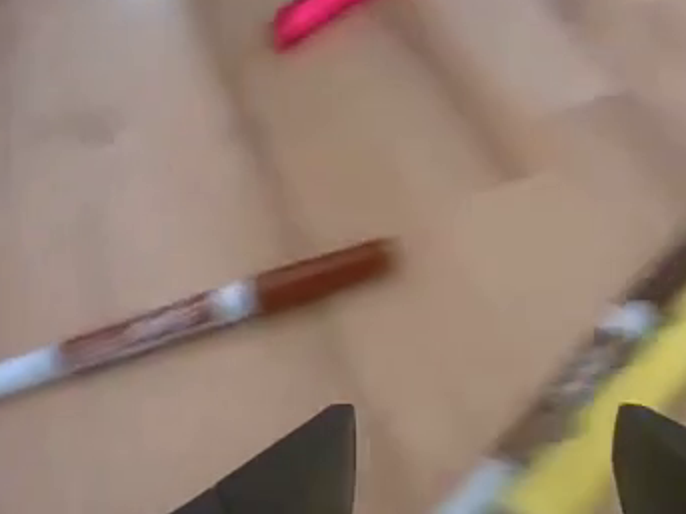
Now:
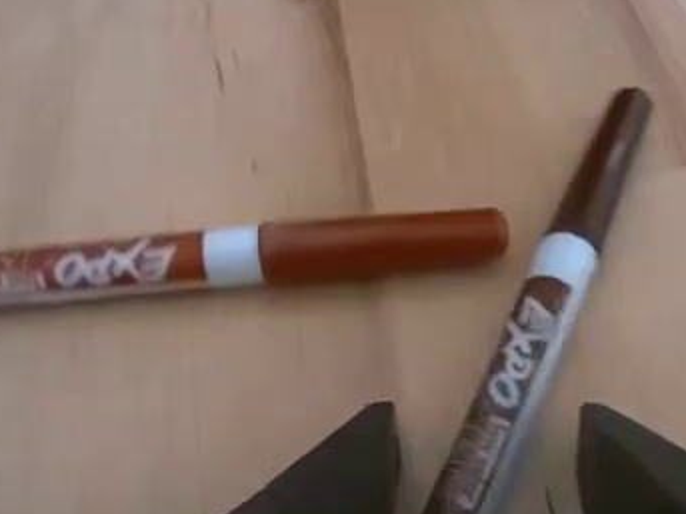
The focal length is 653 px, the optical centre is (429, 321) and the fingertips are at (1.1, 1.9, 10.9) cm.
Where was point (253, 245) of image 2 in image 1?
[249, 289]
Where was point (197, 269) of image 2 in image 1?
[215, 313]
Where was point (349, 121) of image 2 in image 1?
[279, 208]
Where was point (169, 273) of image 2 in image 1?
[199, 319]
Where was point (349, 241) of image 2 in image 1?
[302, 275]
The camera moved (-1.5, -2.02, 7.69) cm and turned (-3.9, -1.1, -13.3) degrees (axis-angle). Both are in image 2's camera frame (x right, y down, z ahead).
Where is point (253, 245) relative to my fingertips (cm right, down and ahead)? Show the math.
Match in image 1: (249, 289)
Lens distortion: small
Without the rotation = (249, 289) rotated by (3.9, 1.1, 13.3) degrees = (278, 206)
Parallax in y = 206 - 245 = -39 px
Pixels from centre = 206 - 321 = -115 px
Depth = (focal length · move down - pixels from centre · move ahead) / parallax = (653 · (-2.02) - (-115) · 7.69) / (-39) = (-1319.06 - (-884.35)) / (-39) = -434.71 / (-39) = 11.1 cm
Right of the camera = (x - centre x) · depth / focal length = (253 - 429) · 11.1 / 653 = -3.0 cm
Down from the camera = (y - centre y) · depth / focal length = (245 - 321) · 11.1 / 653 = -1.3 cm
From the fingertips = (right, down, depth) - fingertips = (-3.0, -1.3, 11.1) - (1.1, 1.9, 10.9) = (-4.1, -3.2, 0.2) cm
Would the fingertips close on that exact spot? no
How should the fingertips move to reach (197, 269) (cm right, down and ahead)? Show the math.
Match in image 1: (215, 313)
Lens distortion: small
Without the rotation = (215, 313) rotated by (3.9, 1.1, 13.3) degrees = (240, 221)
Parallax in y = 221 - 269 = -48 px
Pixels from centre = 221 - 321 = -100 px
Depth = (focal length · move down - pixels from centre · move ahead) / parallax = (653 · (-2.02) - (-100) · 7.69) / (-48) = (-1319.06 - (-769)) / (-48) = -550.06 / (-48) = 11.5 cm
Right of the camera = (x - centre x) · depth / focal length = (197 - 429) · 11.5 / 653 = -4.1 cm
Down from the camera = (y - centre y) · depth / focal length = (269 - 321) · 11.5 / 653 = -0.9 cm
From the fingertips = (right, down, depth) - fingertips = (-4.1, -0.9, 11.5) - (1.1, 1.9, 10.9) = (-5.2, -2.8, 0.6) cm
Would the fingertips close on that exact spot? no
